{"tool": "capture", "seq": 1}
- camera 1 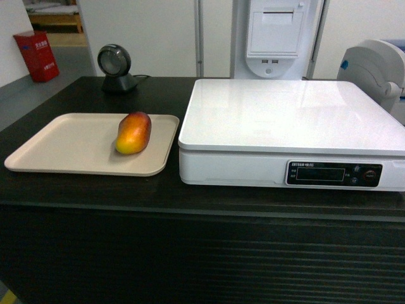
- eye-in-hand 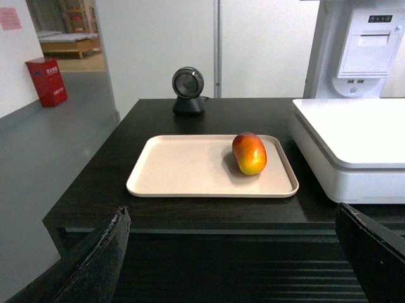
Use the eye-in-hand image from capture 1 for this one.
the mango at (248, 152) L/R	Right.
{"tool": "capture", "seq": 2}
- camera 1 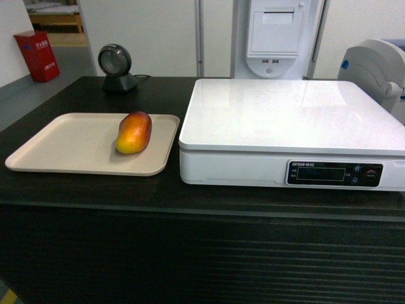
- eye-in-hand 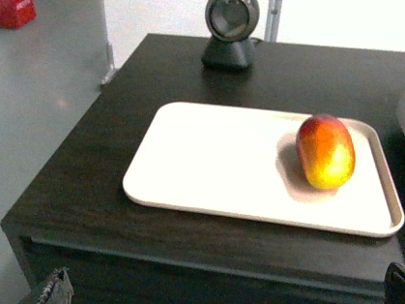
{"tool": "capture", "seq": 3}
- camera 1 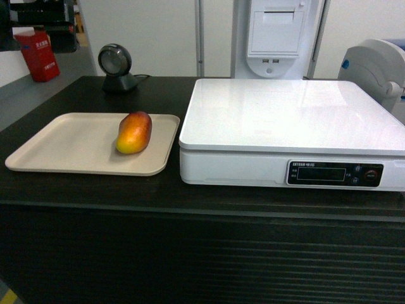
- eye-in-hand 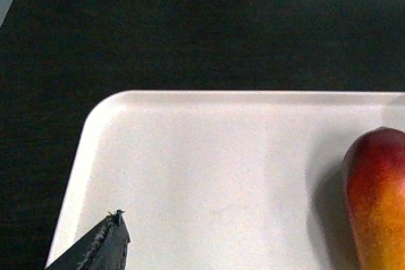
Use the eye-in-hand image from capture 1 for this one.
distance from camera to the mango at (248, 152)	46.2 centimetres.
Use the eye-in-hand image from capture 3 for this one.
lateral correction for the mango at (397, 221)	Right: 6.7 centimetres.
